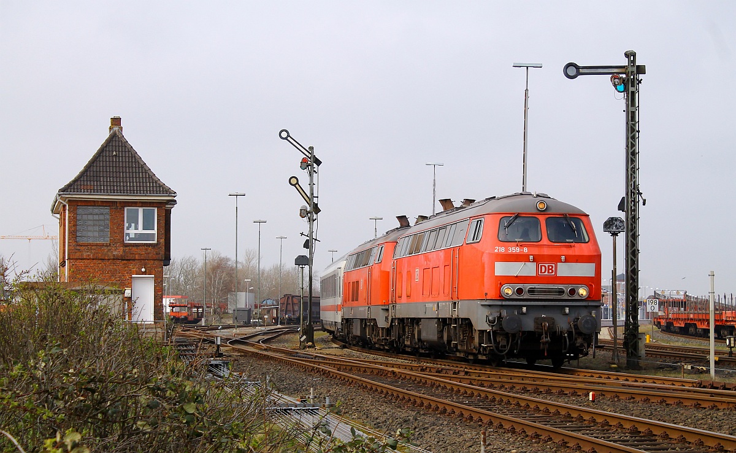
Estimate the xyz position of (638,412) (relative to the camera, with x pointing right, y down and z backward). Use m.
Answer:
(3.73, 2.56, -10.60)

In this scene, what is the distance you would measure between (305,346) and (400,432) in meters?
24.1

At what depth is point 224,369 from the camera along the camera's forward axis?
14.2 meters

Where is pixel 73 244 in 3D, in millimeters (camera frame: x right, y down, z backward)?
(-10203, 628, -26625)

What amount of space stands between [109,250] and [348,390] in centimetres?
1565

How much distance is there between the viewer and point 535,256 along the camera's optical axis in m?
15.9

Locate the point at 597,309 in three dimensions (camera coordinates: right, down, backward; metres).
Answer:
(4.79, 1.72, -16.05)

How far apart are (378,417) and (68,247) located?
18.8 meters

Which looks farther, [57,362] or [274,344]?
[274,344]

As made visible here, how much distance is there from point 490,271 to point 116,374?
11.9 metres

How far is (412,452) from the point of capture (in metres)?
8.27

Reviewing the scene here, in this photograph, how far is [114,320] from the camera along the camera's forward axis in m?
9.54

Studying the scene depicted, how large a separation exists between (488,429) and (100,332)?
4.90m

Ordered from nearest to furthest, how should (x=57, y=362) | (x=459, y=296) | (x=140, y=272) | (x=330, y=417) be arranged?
(x=57, y=362) < (x=330, y=417) < (x=459, y=296) < (x=140, y=272)

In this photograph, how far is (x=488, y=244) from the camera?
1603 centimetres

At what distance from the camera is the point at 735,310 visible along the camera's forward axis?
40.5m

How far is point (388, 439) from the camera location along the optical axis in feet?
19.3

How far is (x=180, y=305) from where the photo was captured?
2763 inches

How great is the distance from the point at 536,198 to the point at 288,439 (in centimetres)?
1161

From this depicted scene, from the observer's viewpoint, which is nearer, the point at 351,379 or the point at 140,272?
the point at 351,379

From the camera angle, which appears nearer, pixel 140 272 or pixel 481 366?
pixel 481 366

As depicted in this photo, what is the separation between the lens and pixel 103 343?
6.79 meters

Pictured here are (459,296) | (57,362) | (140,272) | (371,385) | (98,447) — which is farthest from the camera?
(140,272)
